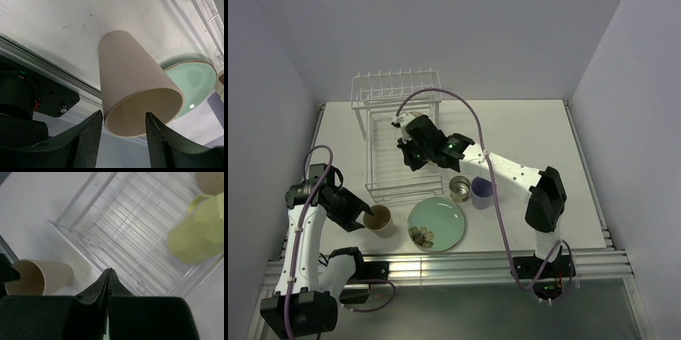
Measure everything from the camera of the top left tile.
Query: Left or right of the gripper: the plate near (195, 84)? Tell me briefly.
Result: Measured against the claw, the plate near (195, 84) lies right.
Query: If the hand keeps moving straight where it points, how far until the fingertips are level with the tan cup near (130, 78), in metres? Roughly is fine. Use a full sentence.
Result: Along the gripper's pointing direction, the tan cup near (130, 78) lies ahead of the fingertips by 0.02 m.
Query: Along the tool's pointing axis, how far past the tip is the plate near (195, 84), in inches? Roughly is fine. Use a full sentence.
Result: Along the gripper's pointing direction, the plate near (195, 84) lies ahead of the fingertips by 7 in.
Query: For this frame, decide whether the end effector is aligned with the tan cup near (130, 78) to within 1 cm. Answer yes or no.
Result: no
